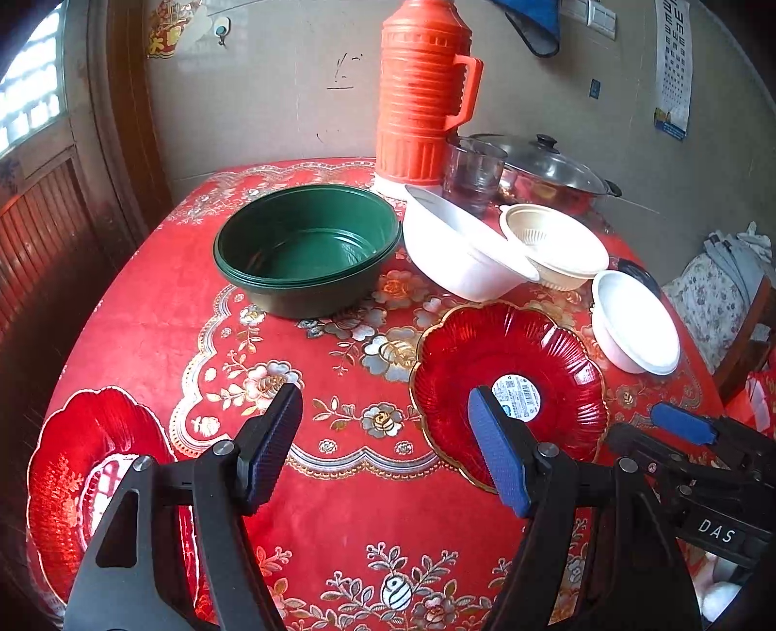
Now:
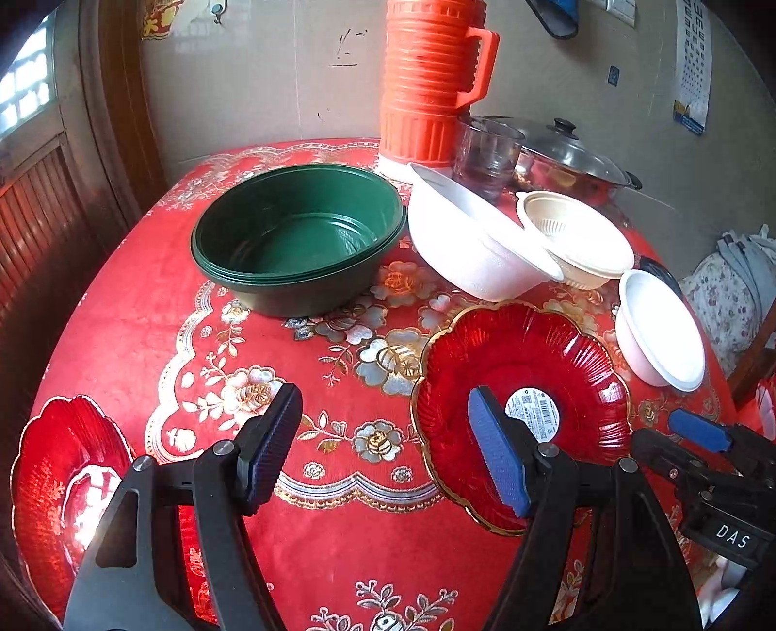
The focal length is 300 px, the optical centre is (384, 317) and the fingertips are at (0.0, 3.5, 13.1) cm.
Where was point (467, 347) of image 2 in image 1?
[456, 341]
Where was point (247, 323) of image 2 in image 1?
[263, 325]
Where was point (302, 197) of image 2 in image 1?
[307, 215]
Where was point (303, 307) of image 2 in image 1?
[313, 310]
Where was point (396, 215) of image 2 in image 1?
[393, 231]
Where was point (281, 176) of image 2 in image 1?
[287, 196]
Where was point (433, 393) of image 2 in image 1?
[429, 378]
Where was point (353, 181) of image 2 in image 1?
[353, 200]
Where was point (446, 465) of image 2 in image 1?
[443, 437]
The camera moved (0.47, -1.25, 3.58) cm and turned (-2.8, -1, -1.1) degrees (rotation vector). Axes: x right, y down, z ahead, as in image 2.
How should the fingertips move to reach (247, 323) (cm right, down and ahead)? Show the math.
Same point in image 1: (263, 325)
Lens distortion: too large to triangulate
Estimated depth ~ 22.0 cm
Right of the camera ~ -10.9 cm
Down from the camera ~ 0.5 cm
Offset = (right, down, depth) - fingertips = (-10.9, 0.5, 22.0) - (0.0, 3.5, 13.1) = (-10.9, -3.0, 8.9) cm
Between the fingers? no
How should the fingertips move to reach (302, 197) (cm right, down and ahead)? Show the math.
Same point in image 1: (307, 215)
Lens distortion: too large to triangulate
Estimated depth ~ 28.7 cm
Right of the camera ~ -8.6 cm
Down from the camera ~ -12.6 cm
Offset = (right, down, depth) - fingertips = (-8.6, -12.6, 28.7) - (0.0, 3.5, 13.1) = (-8.6, -16.1, 15.6) cm
Between the fingers? no
